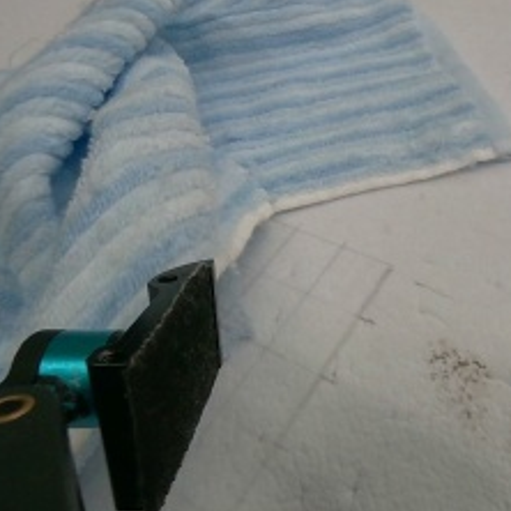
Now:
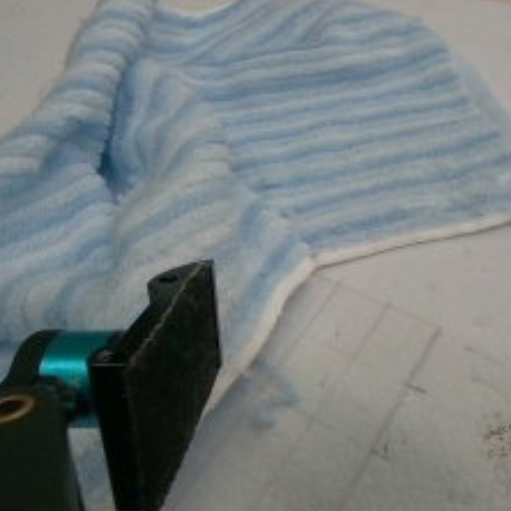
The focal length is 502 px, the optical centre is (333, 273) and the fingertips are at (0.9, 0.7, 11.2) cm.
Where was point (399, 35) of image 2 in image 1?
out of view
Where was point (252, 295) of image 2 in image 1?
[209, 237]
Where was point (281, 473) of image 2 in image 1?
[234, 397]
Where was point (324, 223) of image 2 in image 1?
[283, 171]
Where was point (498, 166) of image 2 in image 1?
[454, 117]
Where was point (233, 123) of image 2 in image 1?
[199, 83]
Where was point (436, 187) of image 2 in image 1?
[394, 137]
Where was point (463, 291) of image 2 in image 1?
[416, 231]
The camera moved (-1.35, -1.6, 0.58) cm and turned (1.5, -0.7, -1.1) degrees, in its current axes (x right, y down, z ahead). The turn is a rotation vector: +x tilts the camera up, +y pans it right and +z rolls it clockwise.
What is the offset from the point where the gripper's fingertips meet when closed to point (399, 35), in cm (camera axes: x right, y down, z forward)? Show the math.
Match in image 1: out of view, so can't triangulate
Depth ~ 29.0 cm
Right of the camera = (x - centre x) * depth / focal length = (399 - 333) * 29.0 / 502 = 3.8 cm
Down from the camera = (y - centre y) * depth / focal length = (35 - 273) * 29.0 / 502 = -13.7 cm
From the fingertips = (right, down, depth) - fingertips = (3.8, -13.7, 29.0) - (0.9, 0.7, 11.2) = (2.9, -14.4, 17.8) cm
Would the fingertips close on that exact spot? no
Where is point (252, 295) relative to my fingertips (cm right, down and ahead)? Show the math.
Match in image 1: (209, 237)
Lens distortion: small
Without the rotation = (209, 237) rotated by (-1.5, 0.7, 1.1) degrees = (216, 248)
Shift in y = 248 - 295 = -47 px
Pixels from centre = 248 - 273 = -25 px
Depth = (focal length * move down - pixels from centre * move ahead) / shift = (502 * (-1.6) - (-25) * 0.58) / (-47) = (-803.2 - (-14.5)) / (-47) = -788.7 / (-47) = 16.8 cm
Right of the camera = (x - centre x) * depth / focal length = (252 - 333) * 16.8 / 502 = -2.7 cm
Down from the camera = (y - centre y) * depth / focal length = (295 - 273) * 16.8 / 502 = 0.7 cm
From the fingertips = (right, down, depth) - fingertips = (-2.7, 0.7, 16.8) - (0.9, 0.7, 11.2) = (-3.6, 0.0, 5.6) cm
Would the fingertips close on that exact spot? no
